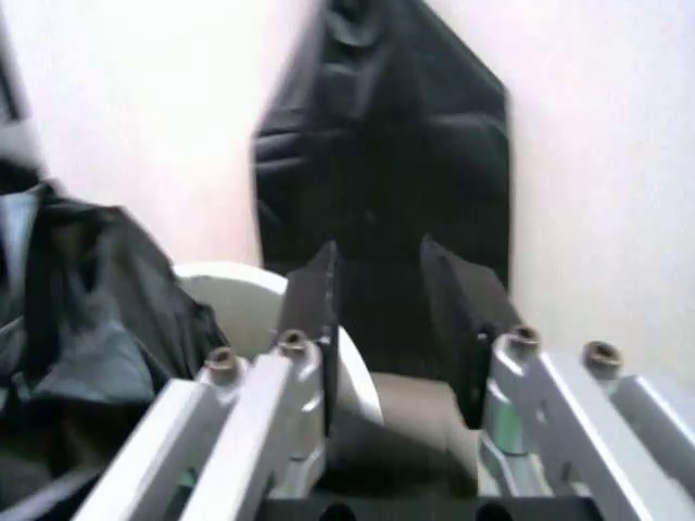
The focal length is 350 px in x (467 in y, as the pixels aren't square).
what is distance between the bin at (248, 289) and the spot at (349, 296)
Answer in meters. 0.196 m.
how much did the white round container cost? Can't tell its price from the photo.
Need to know how much deeper the spot at (349, 296) is than the spot at (260, 284). Answer in meters. 0.182 m.
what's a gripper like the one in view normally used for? Grasping and holding objects so they can be picked up or moved.
Relative to the bin at (248, 289), how far back does the spot at (647, 365) sit? Answer in meters. 0.096 m.
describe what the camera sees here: A two-jaw gripper with silver metal linkages is pointed at a black plastic sheet or bag hanging against a pale wall, with a white round-rimmed container and more crumpled black plastic to the left.
